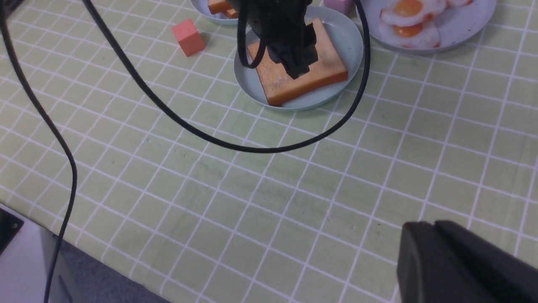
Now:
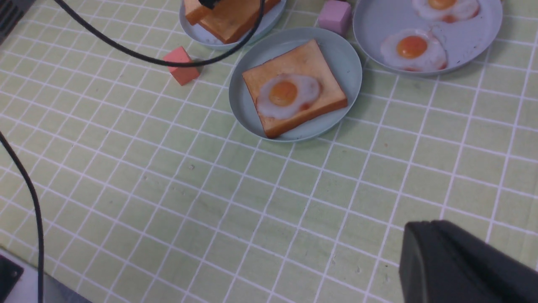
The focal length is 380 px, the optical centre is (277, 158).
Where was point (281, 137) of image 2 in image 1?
[283, 106]
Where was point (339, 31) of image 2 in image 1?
[343, 10]
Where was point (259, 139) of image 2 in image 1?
[262, 107]
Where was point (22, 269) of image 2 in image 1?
[22, 222]
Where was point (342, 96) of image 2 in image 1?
[343, 70]
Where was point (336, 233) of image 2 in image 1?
[332, 194]
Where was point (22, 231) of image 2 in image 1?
[22, 187]
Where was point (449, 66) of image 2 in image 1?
[442, 45]
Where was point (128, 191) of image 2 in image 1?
[131, 152]
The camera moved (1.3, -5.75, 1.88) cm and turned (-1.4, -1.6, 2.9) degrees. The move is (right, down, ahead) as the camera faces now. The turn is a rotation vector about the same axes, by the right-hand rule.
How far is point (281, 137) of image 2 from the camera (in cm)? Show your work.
In image 1: (283, 106)
Lens distortion: small
With the camera's turn undone = (283, 106) rotated by (1.4, 1.6, -2.9) degrees = (291, 96)
Shift in y = 96 - 137 = -41 px
Pixels from centre = 96 - 158 = -62 px
Depth = (focal length * move down - pixels from centre * move ahead) / shift = (380 * (-5.75) - (-62) * 1.88) / (-41) = (-2185 - (-116.56)) / (-41) = -2068.44 / (-41) = 50.4 cm
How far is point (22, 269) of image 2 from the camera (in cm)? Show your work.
In image 1: (22, 222)
Lens distortion: small
With the camera's turn undone = (22, 222) rotated by (1.4, 1.6, -2.9) degrees = (41, 224)
Shift in y = 224 - 269 = -45 px
Pixels from centre = 224 - 158 = 66 px
Depth = (focal length * move down - pixels from centre * move ahead) / shift = (380 * (-5.75) - 66 * 1.88) / (-45) = (-2185 - 124.08) / (-45) = -2309.08 / (-45) = 51.3 cm
